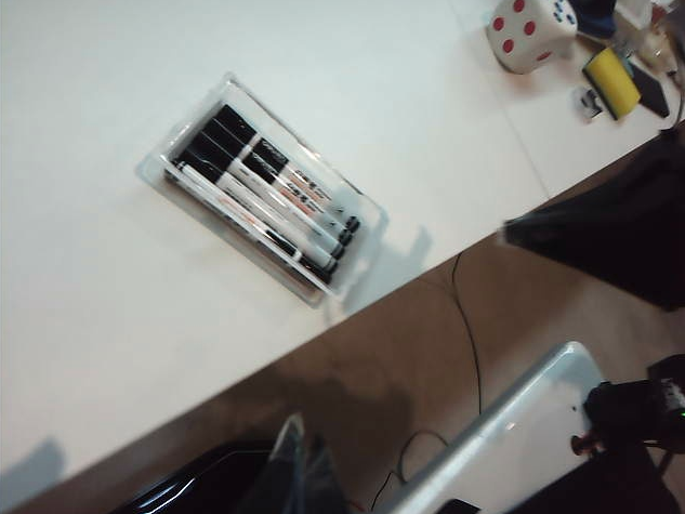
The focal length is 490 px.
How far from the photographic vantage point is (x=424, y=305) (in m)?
1.482

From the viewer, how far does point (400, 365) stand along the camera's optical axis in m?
1.364

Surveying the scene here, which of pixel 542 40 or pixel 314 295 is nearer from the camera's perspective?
pixel 314 295

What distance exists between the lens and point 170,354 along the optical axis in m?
0.316

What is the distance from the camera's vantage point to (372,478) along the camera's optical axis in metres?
1.207

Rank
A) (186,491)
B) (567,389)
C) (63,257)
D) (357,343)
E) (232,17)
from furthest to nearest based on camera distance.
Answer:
(357,343)
(186,491)
(567,389)
(232,17)
(63,257)

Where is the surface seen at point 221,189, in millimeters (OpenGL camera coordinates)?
(-87, 48, -356)

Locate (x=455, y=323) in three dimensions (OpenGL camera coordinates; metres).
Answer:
(0.353, -0.207, -1.533)

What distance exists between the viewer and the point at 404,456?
1.279m

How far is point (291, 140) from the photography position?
423 mm

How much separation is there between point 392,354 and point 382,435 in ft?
0.705

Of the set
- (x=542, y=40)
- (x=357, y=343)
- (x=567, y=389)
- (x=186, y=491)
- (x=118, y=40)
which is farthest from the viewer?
(x=357, y=343)

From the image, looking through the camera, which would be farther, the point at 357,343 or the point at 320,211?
the point at 357,343

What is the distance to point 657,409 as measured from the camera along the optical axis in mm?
460

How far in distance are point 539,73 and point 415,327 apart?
2.834 ft

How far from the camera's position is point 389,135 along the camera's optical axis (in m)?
0.496

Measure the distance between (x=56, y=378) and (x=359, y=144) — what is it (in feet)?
1.027

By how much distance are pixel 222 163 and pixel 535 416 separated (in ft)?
1.263

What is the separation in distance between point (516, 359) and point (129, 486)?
1218 millimetres

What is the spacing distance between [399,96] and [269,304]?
0.937ft

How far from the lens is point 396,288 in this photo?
0.439 metres

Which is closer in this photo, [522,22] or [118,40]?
[118,40]

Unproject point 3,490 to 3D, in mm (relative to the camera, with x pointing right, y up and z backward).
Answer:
(-172, -119, -250)
